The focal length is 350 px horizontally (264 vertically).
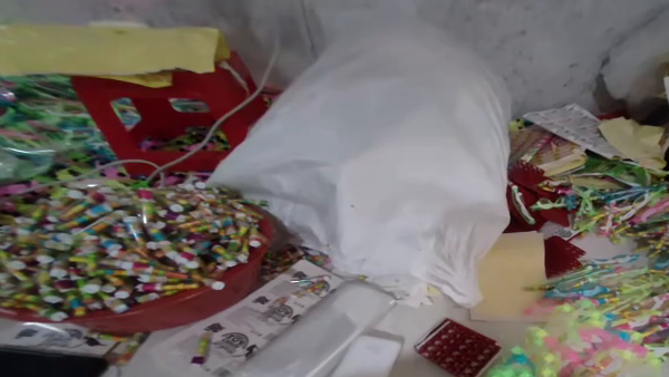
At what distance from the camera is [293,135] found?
0.624 metres

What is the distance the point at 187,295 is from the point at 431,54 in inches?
24.80

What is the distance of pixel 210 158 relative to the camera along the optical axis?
3.256 ft

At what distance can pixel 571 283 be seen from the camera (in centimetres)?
52.8

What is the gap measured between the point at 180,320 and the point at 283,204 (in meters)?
0.288

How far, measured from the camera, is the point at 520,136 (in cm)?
107.5

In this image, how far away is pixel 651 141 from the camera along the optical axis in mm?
835

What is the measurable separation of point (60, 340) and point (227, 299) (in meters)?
0.215

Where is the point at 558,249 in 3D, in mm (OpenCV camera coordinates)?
(462, 149, 646)

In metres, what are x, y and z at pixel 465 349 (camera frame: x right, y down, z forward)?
(0.176, 0.305, 0.435)

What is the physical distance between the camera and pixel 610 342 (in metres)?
0.267

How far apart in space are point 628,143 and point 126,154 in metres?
1.172

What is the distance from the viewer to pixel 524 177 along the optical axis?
0.829 meters

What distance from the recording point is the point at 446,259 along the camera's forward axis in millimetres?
456

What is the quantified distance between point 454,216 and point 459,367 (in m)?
0.296

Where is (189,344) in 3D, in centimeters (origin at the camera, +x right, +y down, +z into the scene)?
(-20.2, 28.7, 52.1)

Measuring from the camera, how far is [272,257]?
0.689 meters
